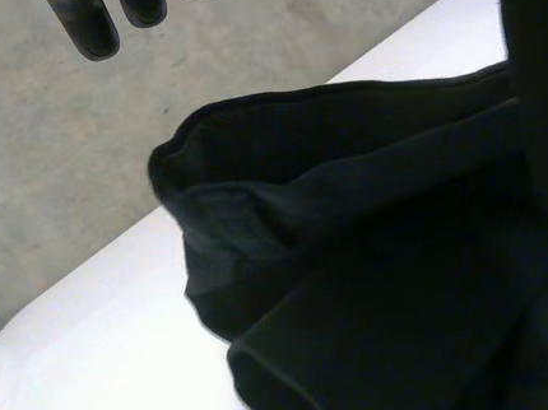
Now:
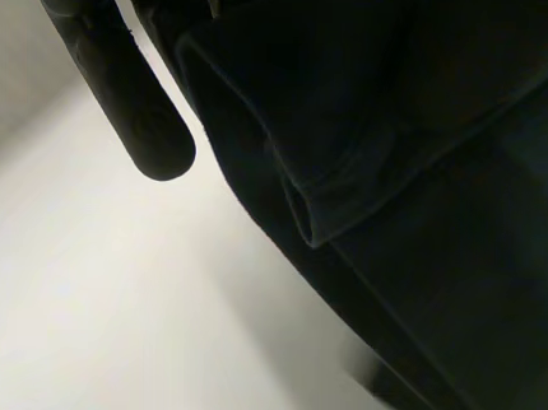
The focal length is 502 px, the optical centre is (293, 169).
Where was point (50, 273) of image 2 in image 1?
[142, 347]
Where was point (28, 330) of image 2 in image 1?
[116, 401]
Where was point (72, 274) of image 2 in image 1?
[163, 350]
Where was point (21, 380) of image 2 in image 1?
out of view
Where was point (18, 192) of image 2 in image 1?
[119, 269]
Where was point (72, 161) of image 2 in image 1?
[172, 243]
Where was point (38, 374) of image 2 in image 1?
out of view
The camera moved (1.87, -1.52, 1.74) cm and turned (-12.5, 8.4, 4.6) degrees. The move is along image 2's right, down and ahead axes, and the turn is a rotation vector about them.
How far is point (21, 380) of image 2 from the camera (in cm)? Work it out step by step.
Same point in image 1: out of view, so can't triangulate
Depth ≈ 35.8 cm
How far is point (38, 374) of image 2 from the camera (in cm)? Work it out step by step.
Same point in image 1: out of view, so can't triangulate
Depth ≈ 35.3 cm
